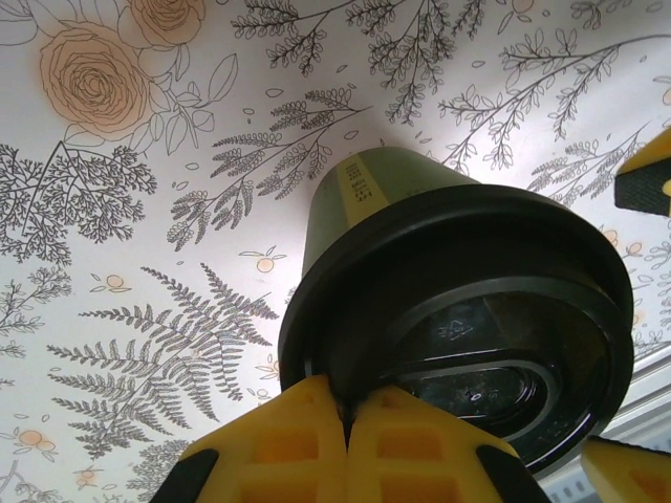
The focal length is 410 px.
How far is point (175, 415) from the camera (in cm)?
24.5
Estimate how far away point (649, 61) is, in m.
0.181
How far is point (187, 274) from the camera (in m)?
0.202
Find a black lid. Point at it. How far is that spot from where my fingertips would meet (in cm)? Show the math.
Where the fingertips would meet: pixel (347, 401), depth: about 9.4 cm
Black lid: pixel (476, 298), depth: about 7.5 cm
Forward = object depth - fingertip depth = 7.5 - 9.4 = -1.9 cm
Right of the fingertips: about 2.4 cm
Down from the fingertips: about -2.6 cm
Straight-line distance = sqrt(forward^2 + right^2 + down^2) = sqrt((-1.9)^2 + 2.4^2 + (-2.6)^2) = 4.0 cm
